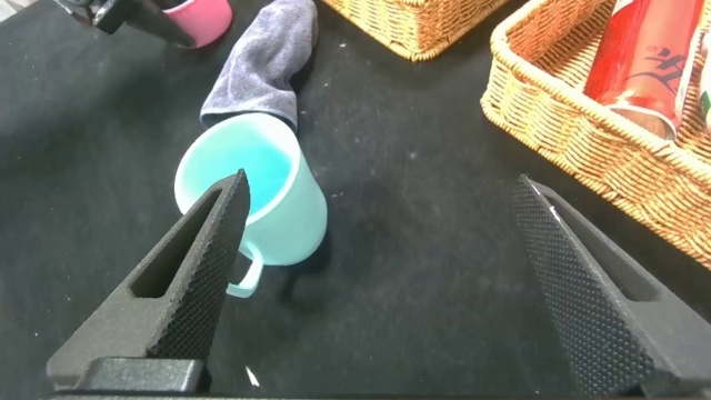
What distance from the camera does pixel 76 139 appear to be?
400mm

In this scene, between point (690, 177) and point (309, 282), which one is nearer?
point (690, 177)

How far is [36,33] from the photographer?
52.2cm

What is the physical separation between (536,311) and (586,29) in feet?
0.847

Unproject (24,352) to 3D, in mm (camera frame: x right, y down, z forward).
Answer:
(-271, 123, 295)

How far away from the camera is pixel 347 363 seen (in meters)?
0.242

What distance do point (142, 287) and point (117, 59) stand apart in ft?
1.608

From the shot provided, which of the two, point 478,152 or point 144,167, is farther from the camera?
point 144,167

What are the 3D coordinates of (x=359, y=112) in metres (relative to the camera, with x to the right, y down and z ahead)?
(0.006, -0.084, 0.336)

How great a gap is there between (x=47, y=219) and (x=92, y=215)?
0.053m

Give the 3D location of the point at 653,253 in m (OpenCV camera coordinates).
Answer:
(0.194, 0.032, 0.231)

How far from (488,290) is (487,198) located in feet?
0.229

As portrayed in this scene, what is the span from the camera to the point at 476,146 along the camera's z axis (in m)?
0.293

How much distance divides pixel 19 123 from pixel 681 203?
2.115ft

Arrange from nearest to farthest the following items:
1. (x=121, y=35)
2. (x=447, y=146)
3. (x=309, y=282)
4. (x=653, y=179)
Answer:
(x=653, y=179) < (x=309, y=282) < (x=447, y=146) < (x=121, y=35)

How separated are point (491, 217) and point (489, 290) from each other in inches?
2.14

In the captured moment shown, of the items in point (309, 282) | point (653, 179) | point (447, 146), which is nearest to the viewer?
point (653, 179)

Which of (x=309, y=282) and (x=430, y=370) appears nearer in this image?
(x=430, y=370)

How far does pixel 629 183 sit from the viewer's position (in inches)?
9.06

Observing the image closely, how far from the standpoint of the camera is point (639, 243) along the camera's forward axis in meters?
0.235

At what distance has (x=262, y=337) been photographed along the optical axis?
0.262 meters

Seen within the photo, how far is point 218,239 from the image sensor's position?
9.8 cm

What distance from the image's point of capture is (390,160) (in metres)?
0.305
